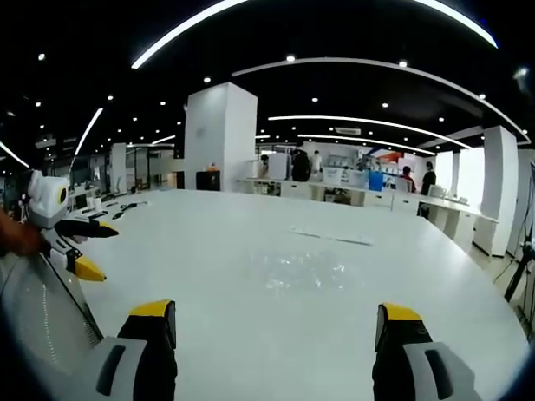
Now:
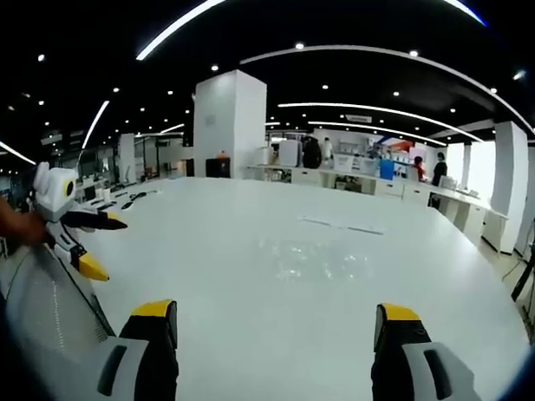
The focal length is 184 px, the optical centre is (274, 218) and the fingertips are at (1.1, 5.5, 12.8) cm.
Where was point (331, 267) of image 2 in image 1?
[321, 277]
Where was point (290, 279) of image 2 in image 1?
[281, 290]
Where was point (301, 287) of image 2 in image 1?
[292, 297]
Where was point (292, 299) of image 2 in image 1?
[283, 308]
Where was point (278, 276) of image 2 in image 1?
[269, 287]
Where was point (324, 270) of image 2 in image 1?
[314, 280]
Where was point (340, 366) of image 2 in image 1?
[333, 373]
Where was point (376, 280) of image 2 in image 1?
[367, 289]
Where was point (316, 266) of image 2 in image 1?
[305, 276]
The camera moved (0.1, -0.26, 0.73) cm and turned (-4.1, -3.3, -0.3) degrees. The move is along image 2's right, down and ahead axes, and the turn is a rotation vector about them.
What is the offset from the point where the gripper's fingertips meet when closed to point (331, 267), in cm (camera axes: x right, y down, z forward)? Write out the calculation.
In image 1: (321, 277)
Lens distortion: small
Without the rotation = (321, 277) rotated by (4.1, 3.3, 0.3) degrees = (331, 264)
Shift in y = 264 - 267 = -3 px, too small to triangulate
Depth by eye ≈ 35.6 cm
Right of the camera ≈ 11.8 cm
Down from the camera ≈ 10.2 cm
From the fingertips = (right, down, depth) - fingertips = (11.8, 10.2, 35.6) - (1.1, 5.5, 12.8) = (10.7, 4.7, 22.8) cm
Would closing now pinch that exact spot? no
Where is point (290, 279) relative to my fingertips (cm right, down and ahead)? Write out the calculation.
In image 1: (281, 290)
Lens distortion: small
Without the rotation = (281, 290) rotated by (4.1, 3.3, 0.3) degrees = (291, 276)
Shift in y = 276 - 279 = -3 px, too small to triangulate
Depth by eye ≈ 32.1 cm
Right of the camera ≈ 3.1 cm
Down from the camera ≈ 11.3 cm
From the fingertips = (right, down, depth) - fingertips = (3.1, 11.3, 32.1) - (1.1, 5.5, 12.8) = (2.0, 5.8, 19.3) cm
Would closing now pinch that exact spot? no
